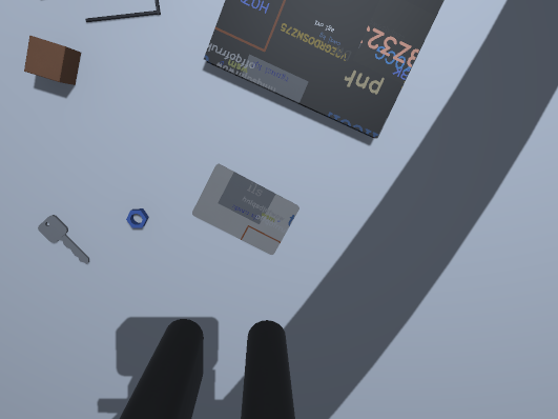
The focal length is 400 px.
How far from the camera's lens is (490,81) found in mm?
349

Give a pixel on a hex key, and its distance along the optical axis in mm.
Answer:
(133,14), 326 mm

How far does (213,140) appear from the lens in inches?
13.89

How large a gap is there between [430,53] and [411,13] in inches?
1.59

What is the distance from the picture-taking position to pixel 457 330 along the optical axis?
399 millimetres

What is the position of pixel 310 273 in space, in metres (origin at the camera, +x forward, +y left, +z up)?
(0.382, -0.030, -0.061)

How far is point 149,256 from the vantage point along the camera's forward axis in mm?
374

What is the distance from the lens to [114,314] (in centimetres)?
38.5

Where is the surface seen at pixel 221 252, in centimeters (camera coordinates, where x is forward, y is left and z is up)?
(37.5, 5.5, -4.0)

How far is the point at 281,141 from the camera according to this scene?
0.355 meters

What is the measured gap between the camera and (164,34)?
0.333 metres

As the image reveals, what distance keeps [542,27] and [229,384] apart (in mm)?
437

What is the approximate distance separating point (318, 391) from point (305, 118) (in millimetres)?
275

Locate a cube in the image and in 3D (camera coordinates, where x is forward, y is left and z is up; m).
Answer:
(52, 61), at (0.309, 0.177, 0.115)

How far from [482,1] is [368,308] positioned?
11.38 inches

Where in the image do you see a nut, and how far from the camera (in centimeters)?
[141, 214], 35.6 centimeters

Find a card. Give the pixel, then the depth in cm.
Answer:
[245,210], 36.6 cm

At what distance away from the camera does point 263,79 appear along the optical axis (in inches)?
12.85
